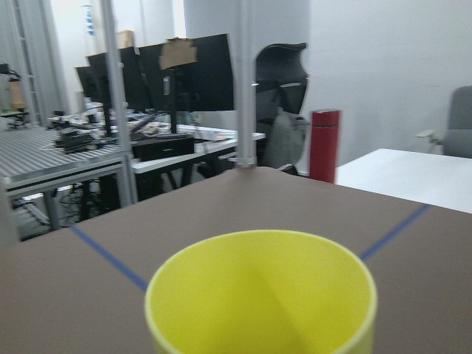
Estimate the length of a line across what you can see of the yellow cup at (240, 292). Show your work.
Real size ~ 6.9 cm
Opposite edges: (147, 292), (375, 292)
Apparent size = 375 - 147 = 228 px
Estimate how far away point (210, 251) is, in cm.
12.9
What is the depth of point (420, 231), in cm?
50.2
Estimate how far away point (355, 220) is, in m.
0.548
